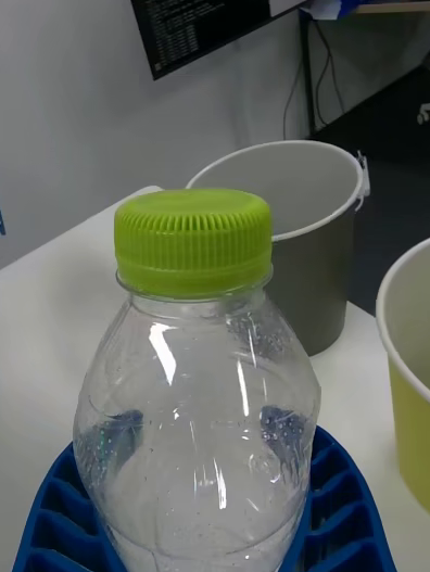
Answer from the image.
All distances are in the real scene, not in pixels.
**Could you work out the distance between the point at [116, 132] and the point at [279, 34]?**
Looks like 100 cm.

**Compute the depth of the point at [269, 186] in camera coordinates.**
Its depth is about 59 cm.

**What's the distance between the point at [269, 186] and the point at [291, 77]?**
Looks like 202 cm.

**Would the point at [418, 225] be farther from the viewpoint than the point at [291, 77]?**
no

